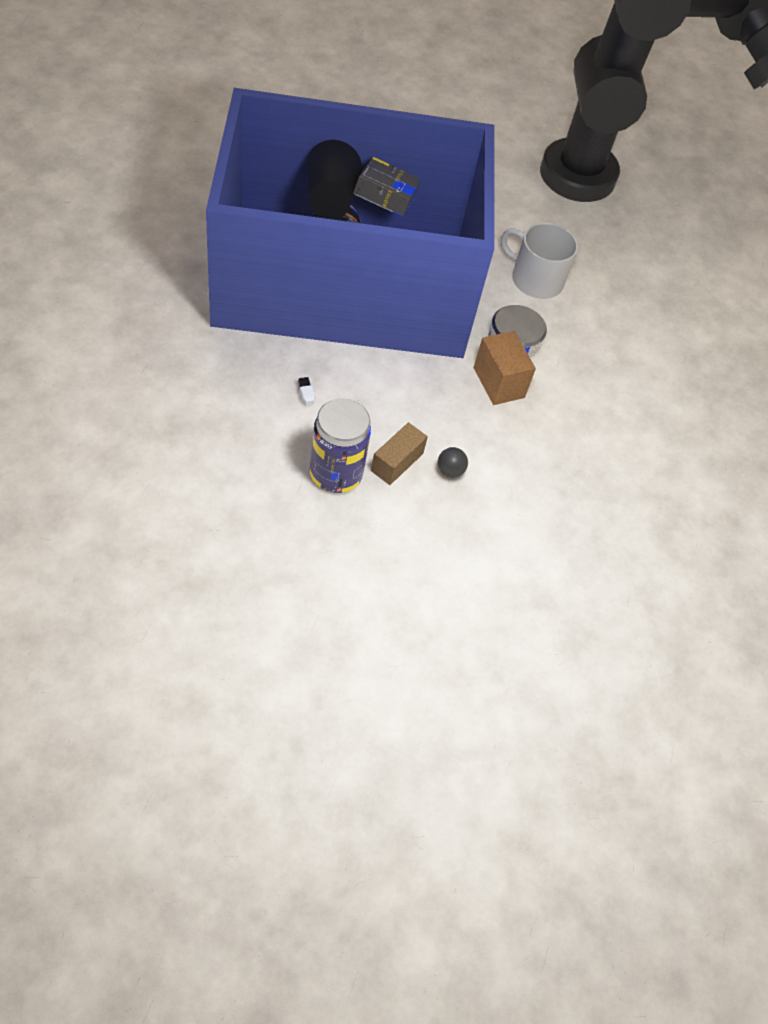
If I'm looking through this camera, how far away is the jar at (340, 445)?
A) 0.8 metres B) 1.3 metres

B

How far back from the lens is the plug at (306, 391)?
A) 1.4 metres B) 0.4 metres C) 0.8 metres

A

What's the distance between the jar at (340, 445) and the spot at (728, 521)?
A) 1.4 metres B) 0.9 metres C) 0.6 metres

C

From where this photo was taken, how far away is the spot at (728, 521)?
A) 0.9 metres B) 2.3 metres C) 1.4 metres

C

